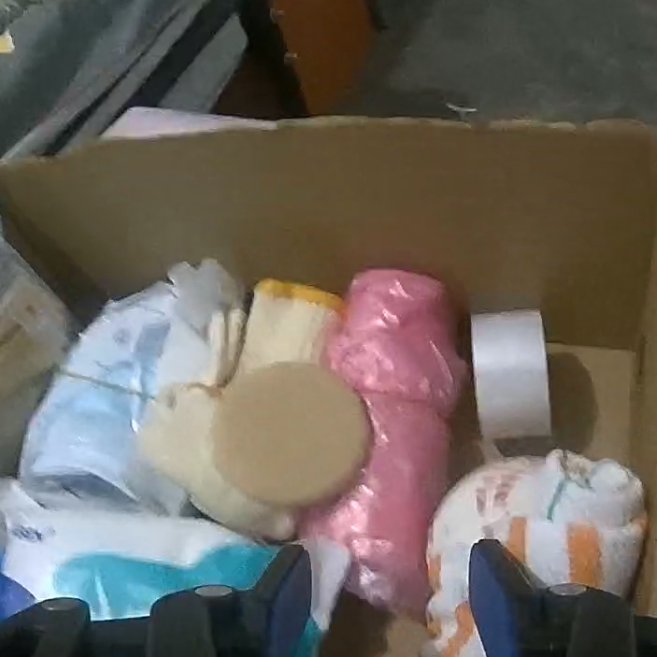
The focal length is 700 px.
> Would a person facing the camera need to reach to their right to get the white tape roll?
no
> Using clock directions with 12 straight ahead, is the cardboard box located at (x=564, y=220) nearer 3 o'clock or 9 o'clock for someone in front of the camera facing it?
9 o'clock
